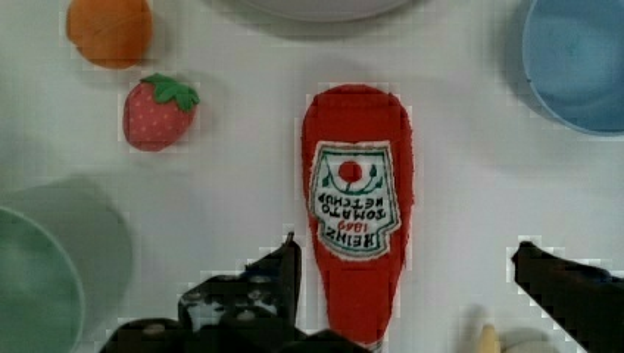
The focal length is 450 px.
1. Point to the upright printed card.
Not in view
